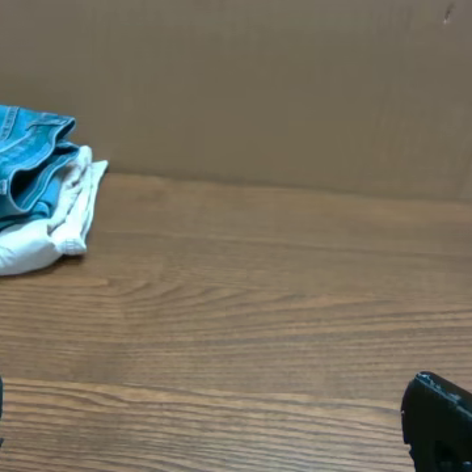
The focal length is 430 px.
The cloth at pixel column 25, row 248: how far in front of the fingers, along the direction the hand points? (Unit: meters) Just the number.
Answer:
0.26
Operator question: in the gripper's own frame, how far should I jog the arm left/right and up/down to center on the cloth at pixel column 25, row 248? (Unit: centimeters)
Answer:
16 to the left, 10 down
